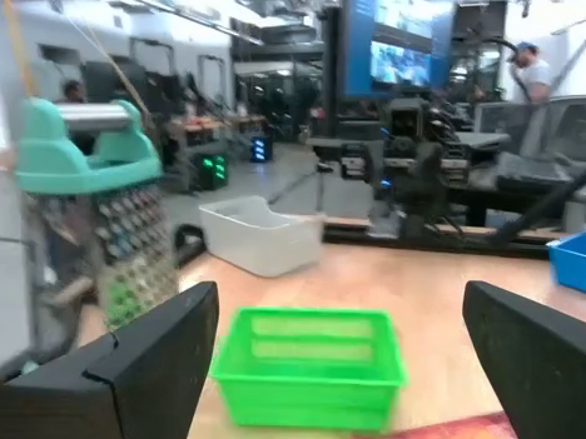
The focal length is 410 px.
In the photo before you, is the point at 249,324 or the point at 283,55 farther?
the point at 283,55

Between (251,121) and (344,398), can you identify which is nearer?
(344,398)

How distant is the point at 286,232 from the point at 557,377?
1.736ft

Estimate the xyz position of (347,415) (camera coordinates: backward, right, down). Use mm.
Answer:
(-322, 44, 158)

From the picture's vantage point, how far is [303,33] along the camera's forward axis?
5.062m

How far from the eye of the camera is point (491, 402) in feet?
1.157

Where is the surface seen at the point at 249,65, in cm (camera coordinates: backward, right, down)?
(-510.6, -54.0, -192.8)

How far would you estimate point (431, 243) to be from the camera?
72.0 cm

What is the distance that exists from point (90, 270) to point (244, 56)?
519.6 centimetres

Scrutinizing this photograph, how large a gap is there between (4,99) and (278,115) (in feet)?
11.349

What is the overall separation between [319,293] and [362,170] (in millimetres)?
187

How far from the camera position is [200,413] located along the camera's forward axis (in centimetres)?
34.8

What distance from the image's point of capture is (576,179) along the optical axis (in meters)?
0.639

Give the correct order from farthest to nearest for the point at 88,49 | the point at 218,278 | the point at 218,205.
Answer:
the point at 88,49
the point at 218,205
the point at 218,278

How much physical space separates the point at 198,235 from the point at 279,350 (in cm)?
38.6

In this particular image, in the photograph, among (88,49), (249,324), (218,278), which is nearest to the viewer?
(249,324)

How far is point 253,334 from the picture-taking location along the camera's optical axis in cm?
40.8

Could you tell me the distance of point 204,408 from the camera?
353 millimetres

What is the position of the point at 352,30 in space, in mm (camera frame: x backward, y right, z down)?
(-1117, 164, -521)

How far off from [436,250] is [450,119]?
0.778ft

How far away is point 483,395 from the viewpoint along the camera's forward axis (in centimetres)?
36.1

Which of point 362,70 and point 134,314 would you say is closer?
point 134,314

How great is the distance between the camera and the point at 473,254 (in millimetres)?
702
